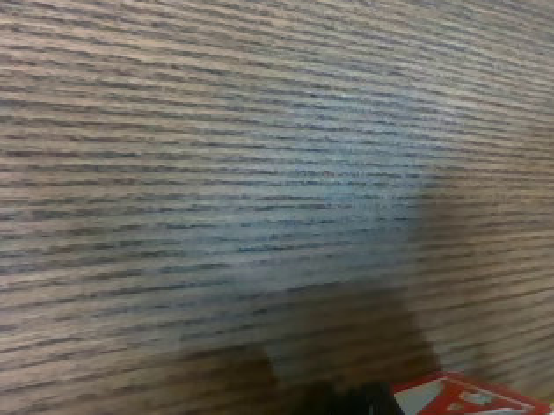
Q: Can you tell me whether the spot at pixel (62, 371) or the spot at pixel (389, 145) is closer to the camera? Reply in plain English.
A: The spot at pixel (62, 371) is closer to the camera.
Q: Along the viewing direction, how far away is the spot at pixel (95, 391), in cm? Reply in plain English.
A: 8.8 centimetres.
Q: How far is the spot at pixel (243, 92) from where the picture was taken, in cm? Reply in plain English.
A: Maybe 9.9 centimetres.
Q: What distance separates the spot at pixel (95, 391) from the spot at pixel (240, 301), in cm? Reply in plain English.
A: Roughly 2.6 centimetres in a straight line.
